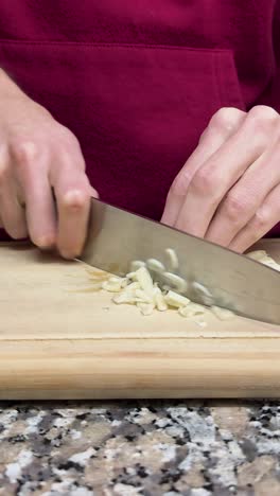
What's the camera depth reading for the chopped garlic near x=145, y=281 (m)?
approximately 0.749 metres
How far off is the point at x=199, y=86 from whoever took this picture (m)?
approximately 0.865 metres
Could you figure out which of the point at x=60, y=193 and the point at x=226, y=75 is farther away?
the point at x=226, y=75
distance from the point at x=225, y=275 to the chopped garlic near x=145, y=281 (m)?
approximately 0.053 metres
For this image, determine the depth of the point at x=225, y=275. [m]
approximately 0.728 metres
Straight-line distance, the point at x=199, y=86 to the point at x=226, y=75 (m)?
approximately 0.021 metres
